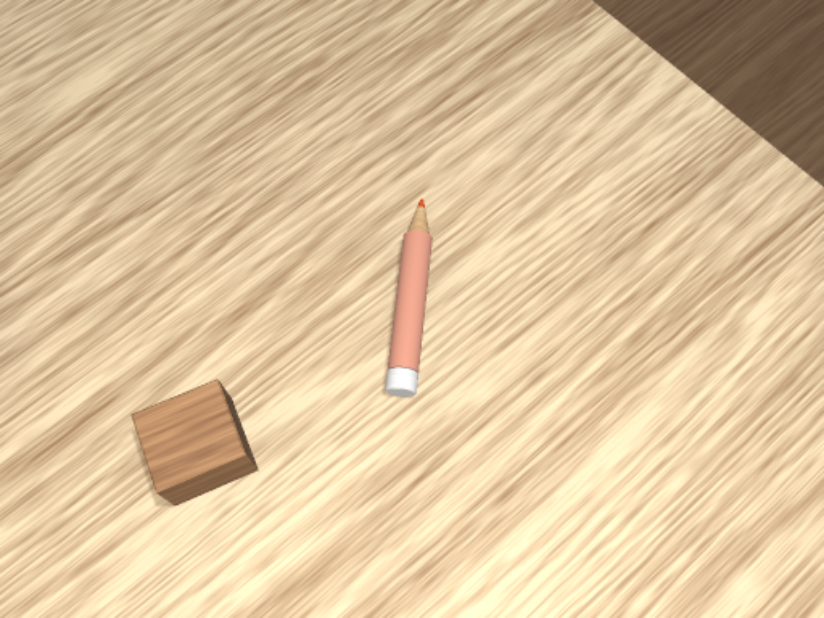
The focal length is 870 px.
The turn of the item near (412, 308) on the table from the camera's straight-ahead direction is 9 degrees.
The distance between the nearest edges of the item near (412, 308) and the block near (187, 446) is 0.08 metres.
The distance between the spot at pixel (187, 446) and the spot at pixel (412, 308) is 0.15 metres.
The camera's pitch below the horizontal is 67 degrees.
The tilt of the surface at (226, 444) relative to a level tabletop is 0 degrees.
